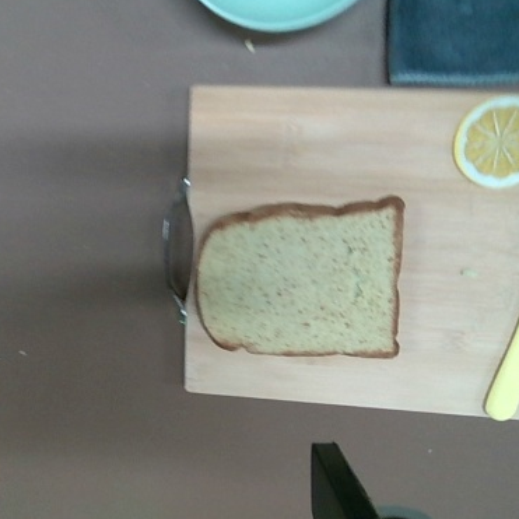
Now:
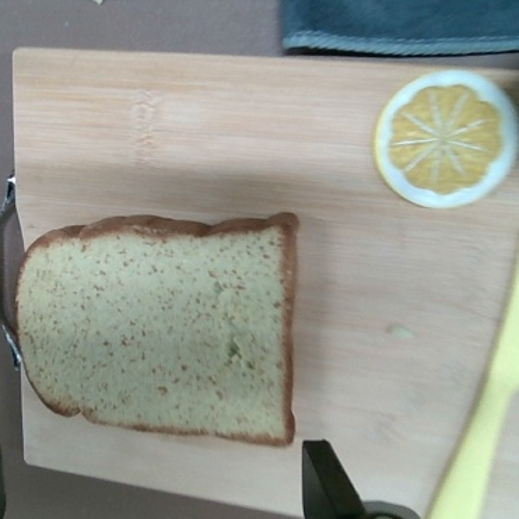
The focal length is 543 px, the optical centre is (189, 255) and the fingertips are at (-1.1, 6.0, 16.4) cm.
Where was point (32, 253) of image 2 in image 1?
[211, 234]
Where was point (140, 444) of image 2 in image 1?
[281, 367]
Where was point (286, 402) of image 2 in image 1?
[394, 326]
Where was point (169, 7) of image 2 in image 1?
[304, 54]
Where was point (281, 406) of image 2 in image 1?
[391, 329]
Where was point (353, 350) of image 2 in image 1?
[435, 288]
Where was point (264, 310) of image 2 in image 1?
[381, 264]
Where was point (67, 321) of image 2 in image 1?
[237, 281]
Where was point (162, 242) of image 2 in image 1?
[310, 221]
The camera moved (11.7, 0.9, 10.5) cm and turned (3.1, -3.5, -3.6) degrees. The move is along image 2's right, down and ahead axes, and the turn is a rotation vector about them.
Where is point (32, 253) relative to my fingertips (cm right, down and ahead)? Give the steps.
Same point in image 1: (211, 234)
Lens distortion: small
Corrected for the turn = (211, 234) rotated by (-3.1, 3.5, 3.6) degrees = (245, 266)
Parallax in x = 245 - 32 = 213 px
Pixels from centre = 245 - 189 = 56 px
Depth = (focal length * move right - pixels from centre * move ahead) / parallax = (543 * 11.7 - 56 * 10.5) / 213 = (6353.1 - 588) / 213 = 5765.1 / 213 = 27.1 cm
Right of the camera = (x - centre x) * depth / focal length = (32 - 189) * 27.1 / 543 = -7.8 cm
Down from the camera = (y - centre y) * depth / focal length = (253 - 255) * 27.1 / 543 = -0.1 cm
Offset = (right, down, depth) - fingertips = (-7.8, -0.1, 27.1) - (-1.1, 6.0, 16.4) = (-6.7, -6.1, 10.7) cm
Would closing now pinch that exact spot? no
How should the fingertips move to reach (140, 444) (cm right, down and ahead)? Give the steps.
Same point in image 1: (281, 367)
Lens distortion: small
Corrected for the turn = (281, 367) rotated by (-3.1, 3.5, 3.6) degrees = (309, 406)
Parallax in x = 309 - 140 = 169 px
Pixels from centre = 309 - 189 = 120 px
Depth = (focal length * move right - pixels from centre * move ahead) / parallax = (543 * 11.7 - 120 * 10.5) / 169 = (6353.1 - 1260) / 169 = 5093.1 / 169 = 30.1 cm
Right of the camera = (x - centre x) * depth / focal length = (140 - 189) * 30.1 / 543 = -2.7 cm
Down from the camera = (y - centre y) * depth / focal length = (444 - 255) * 30.1 / 543 = 10.5 cm
Offset = (right, down, depth) - fingertips = (-2.7, 10.5, 30.1) - (-1.1, 6.0, 16.4) = (-1.6, 4.5, 13.7) cm
Would closing now pinch that exact spot? no
